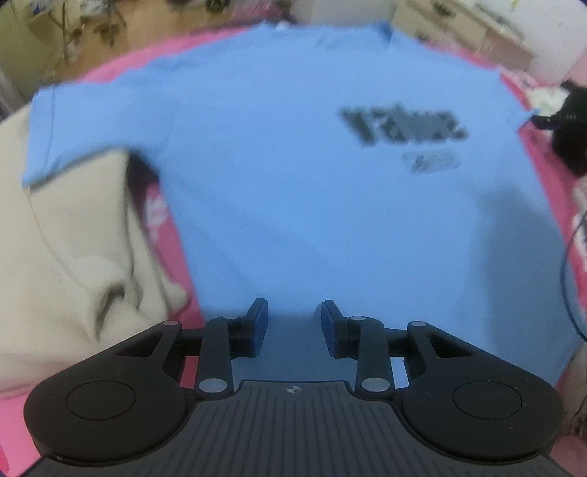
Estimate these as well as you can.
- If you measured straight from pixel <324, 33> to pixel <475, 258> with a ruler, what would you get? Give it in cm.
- 33.4 centimetres
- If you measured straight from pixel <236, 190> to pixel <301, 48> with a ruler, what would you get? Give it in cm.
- 22.0 centimetres
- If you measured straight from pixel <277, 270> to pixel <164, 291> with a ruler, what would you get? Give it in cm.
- 6.8 centimetres
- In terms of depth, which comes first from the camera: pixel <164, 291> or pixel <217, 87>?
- Pixel <164, 291>
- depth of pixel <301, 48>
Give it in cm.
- 26.9 centimetres
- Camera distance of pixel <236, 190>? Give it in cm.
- 18.0 centimetres
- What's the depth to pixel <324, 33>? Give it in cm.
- 29.6 centimetres
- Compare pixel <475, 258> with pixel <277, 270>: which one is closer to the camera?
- Pixel <277, 270>
